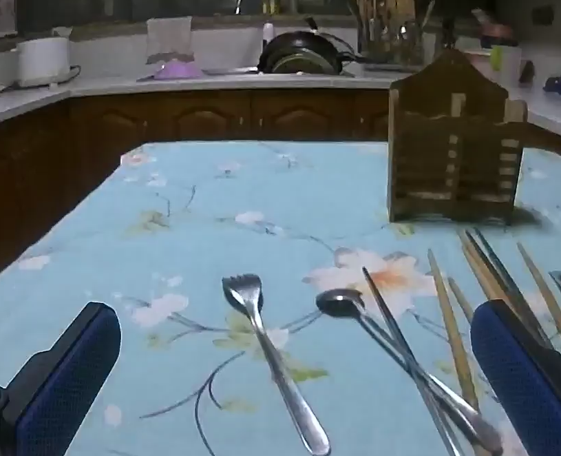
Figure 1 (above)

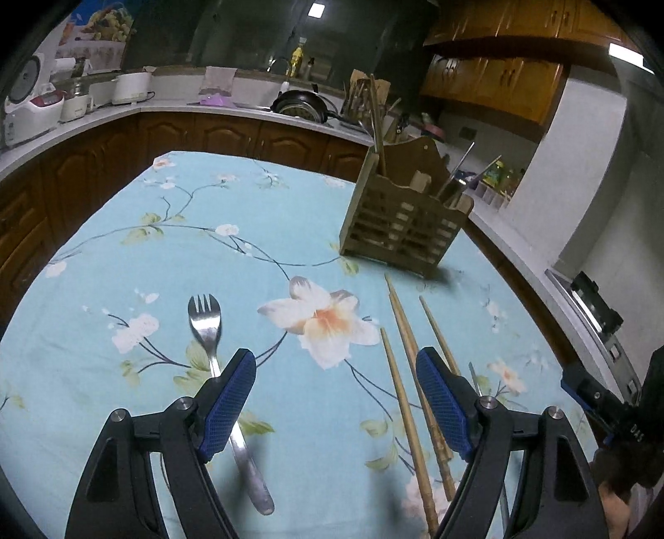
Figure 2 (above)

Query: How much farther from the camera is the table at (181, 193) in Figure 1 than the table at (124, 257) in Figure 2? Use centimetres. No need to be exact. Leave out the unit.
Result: 29
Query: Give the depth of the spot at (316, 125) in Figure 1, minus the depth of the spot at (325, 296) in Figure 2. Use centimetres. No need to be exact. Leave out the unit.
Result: 116
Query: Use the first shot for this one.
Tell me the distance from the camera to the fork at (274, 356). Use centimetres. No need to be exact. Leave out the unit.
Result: 24
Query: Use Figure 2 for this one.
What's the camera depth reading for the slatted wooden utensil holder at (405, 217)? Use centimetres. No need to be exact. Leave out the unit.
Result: 33
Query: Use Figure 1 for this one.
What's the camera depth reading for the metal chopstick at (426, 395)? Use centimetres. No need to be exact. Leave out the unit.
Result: 20
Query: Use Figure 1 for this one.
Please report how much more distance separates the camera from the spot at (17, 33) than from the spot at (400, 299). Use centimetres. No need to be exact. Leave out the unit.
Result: 150
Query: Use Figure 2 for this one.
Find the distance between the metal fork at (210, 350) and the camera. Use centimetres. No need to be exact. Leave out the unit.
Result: 18
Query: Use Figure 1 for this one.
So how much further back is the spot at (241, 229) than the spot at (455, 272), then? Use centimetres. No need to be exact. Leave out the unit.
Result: 9
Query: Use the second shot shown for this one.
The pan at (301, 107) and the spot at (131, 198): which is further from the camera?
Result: pan at (301, 107)
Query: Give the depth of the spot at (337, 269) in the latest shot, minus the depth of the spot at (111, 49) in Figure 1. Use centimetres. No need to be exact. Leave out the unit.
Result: -152
